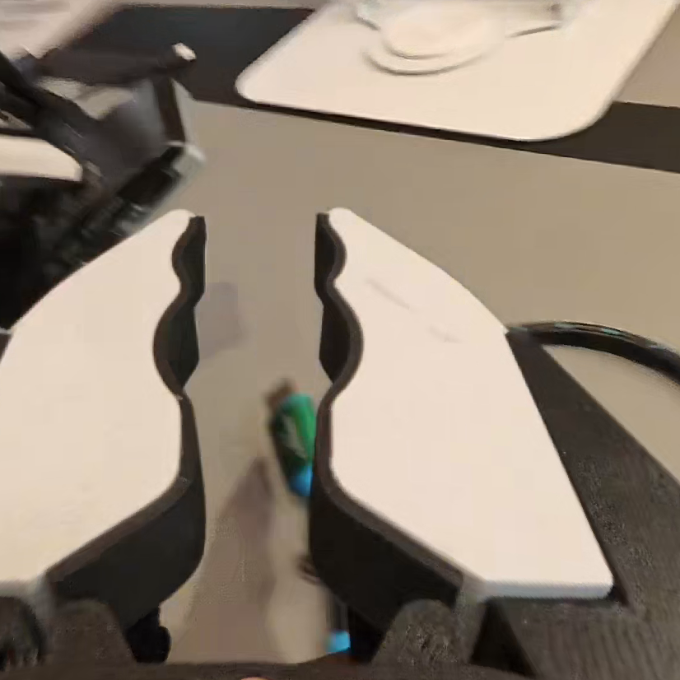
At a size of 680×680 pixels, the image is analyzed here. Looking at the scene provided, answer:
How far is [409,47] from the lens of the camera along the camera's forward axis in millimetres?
386

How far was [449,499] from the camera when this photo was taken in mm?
76

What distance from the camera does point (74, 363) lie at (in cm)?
8.7

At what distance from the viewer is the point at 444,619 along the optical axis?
6.5cm

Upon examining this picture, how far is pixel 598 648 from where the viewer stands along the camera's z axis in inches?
2.56

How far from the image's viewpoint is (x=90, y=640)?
6.0 centimetres

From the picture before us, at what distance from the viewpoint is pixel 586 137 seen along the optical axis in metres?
0.315
